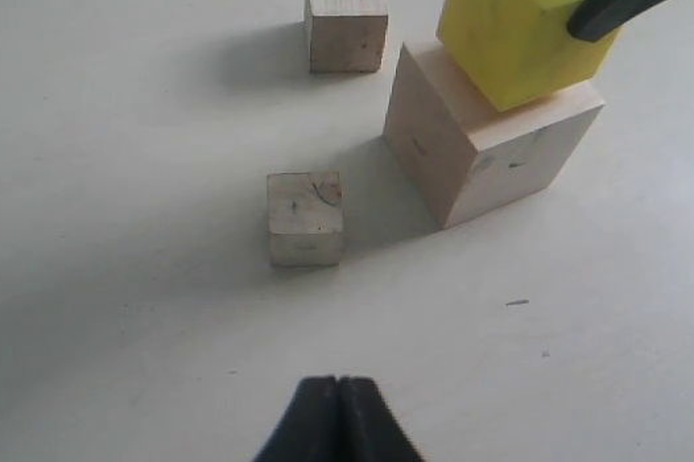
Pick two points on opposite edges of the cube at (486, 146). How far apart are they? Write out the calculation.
Physical size ≈ 10.8 cm
Edge pixels: (386, 120), (561, 166)
Size in pixels = √((561 - 386)² + (166 - 120)²) = 181 px
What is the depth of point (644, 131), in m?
0.44
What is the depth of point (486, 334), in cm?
36.1
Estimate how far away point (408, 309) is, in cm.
36.5
